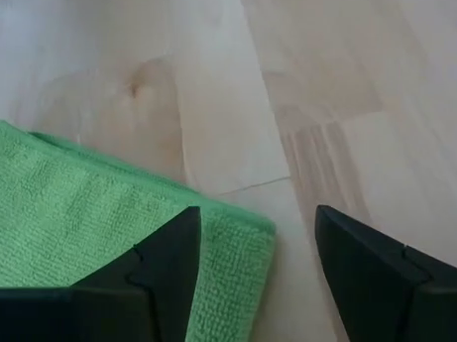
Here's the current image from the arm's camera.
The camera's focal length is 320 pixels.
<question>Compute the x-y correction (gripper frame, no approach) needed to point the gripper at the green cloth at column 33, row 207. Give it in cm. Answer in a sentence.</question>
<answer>To center the green cloth at column 33, row 207 on the tool axis, the gripper moves 11.3 centimetres left and 2.1 centimetres down.</answer>
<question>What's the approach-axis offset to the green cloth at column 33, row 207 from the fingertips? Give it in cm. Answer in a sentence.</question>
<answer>The along-axis distance from the fingertips to the green cloth at column 33, row 207 works out to 5.1 centimetres.</answer>
